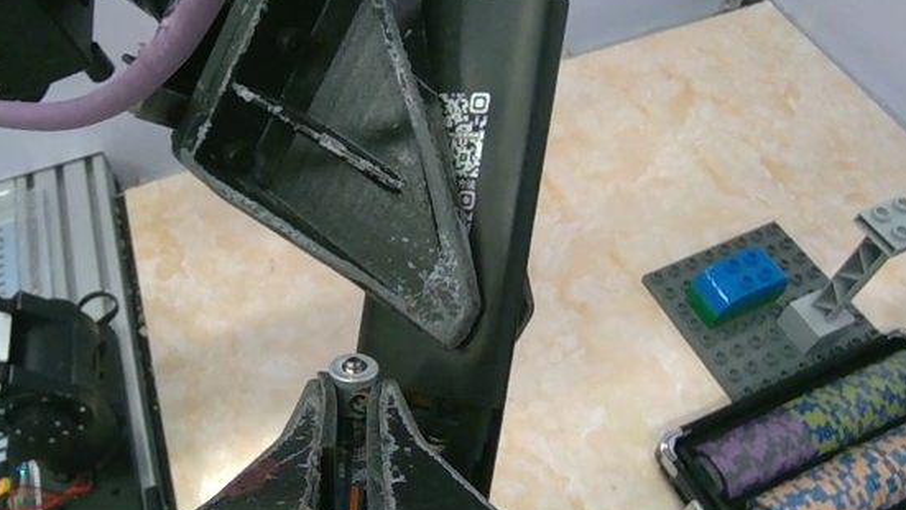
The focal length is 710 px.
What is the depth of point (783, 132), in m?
0.655
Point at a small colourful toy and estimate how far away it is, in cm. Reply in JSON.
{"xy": [742, 282], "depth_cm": 51.8}
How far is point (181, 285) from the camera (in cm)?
62.2
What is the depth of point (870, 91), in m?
0.680
